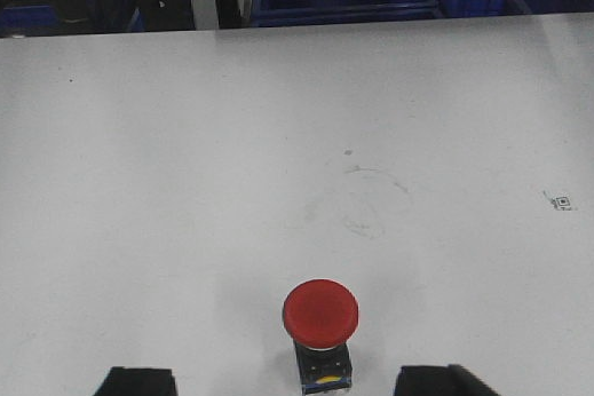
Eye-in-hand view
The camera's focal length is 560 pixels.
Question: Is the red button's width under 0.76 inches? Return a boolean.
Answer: False

